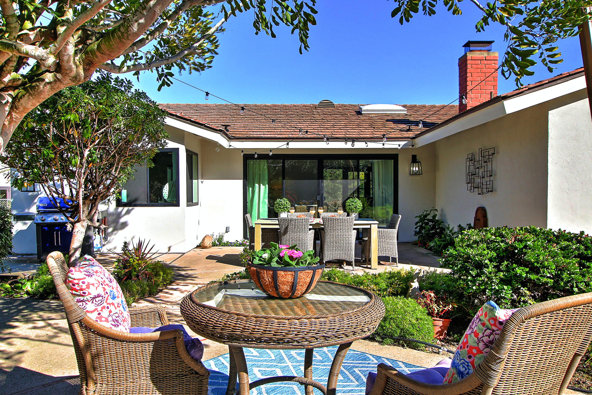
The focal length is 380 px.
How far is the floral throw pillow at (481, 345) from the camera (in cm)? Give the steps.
Edge pixels: (496, 304), (443, 383)
Physical size ≈ 39.2 cm
Size in pixels = sqrt((496 - 443)^2 + (383 - 304)^2) = 95 px
Distance from the camera = focal length * physical size / size in pixels = 380 * 39.2 / 95 = 156.8 cm
